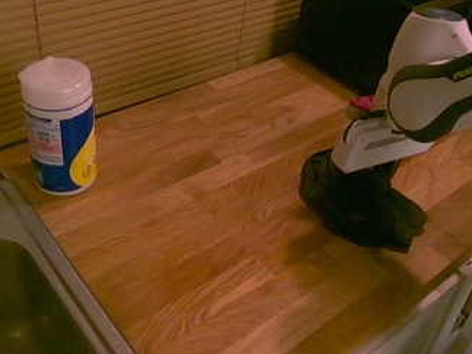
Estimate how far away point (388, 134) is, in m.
0.88
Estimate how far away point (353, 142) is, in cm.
85.6
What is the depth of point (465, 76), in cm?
66.2
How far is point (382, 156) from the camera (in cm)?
90.2
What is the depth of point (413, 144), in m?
0.93
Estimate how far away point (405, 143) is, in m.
0.92
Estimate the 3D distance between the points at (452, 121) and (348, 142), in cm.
19.5
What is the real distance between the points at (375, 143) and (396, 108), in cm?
15.7
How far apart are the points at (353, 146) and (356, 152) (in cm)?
1.1
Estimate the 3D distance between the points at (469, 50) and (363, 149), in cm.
20.6
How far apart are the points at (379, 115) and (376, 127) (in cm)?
1.8
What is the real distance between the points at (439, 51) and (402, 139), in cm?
17.4
